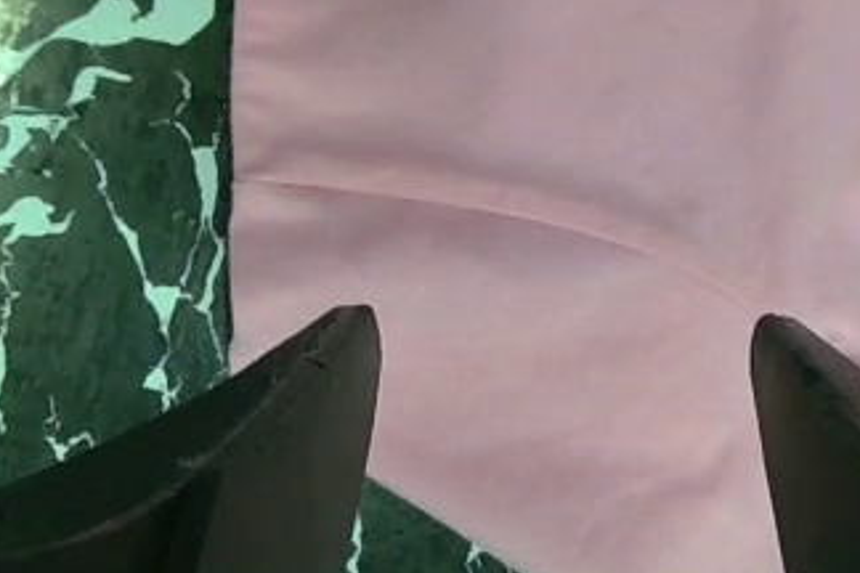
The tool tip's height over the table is 11.2 centimeters.
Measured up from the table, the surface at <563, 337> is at 0.0 centimeters.
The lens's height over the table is 24.5 centimeters.
